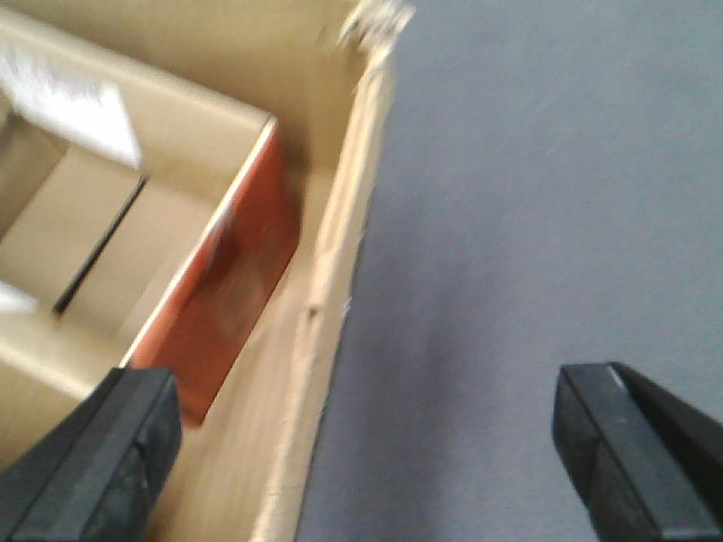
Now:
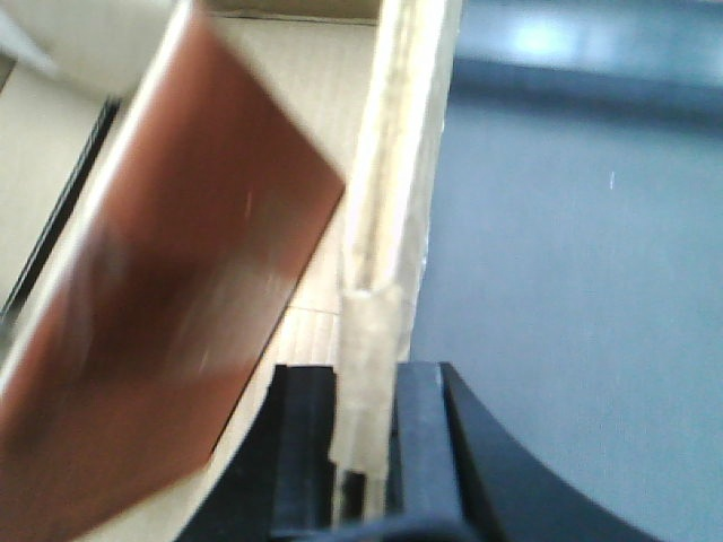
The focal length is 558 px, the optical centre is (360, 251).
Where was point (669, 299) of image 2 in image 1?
[655, 42]
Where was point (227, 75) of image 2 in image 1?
moved
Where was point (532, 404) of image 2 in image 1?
[488, 166]
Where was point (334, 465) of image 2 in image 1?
moved
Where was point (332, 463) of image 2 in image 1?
moved
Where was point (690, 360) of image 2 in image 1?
[671, 111]
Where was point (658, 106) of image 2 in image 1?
out of view
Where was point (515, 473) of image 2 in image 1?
on the gripper
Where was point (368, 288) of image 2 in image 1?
moved
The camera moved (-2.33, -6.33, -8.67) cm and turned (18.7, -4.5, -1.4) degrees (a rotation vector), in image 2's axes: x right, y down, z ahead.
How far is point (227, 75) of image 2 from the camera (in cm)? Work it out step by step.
Same point in image 1: it moved, so can't triangulate
Depth by eye ≈ 15.2 cm
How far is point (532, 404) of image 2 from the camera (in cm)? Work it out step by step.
Same point in image 1: (488, 166)
Lens distortion: small
Without the rotation = (488, 166) rotated by (-18.7, 4.5, 1.4) degrees = (536, 354)
Shift in y = 354 - 404 = -50 px
Pixels from centre = 354 - 251 = 103 px
Depth = (focal length · move down - pixels from centre · move ahead) / shift = (558 · (-6.33) - 103 · (-8.67)) / (-50) = (-3532.14 - (-893.01)) / (-50) = -2639.13 / (-50) = 52.8 cm
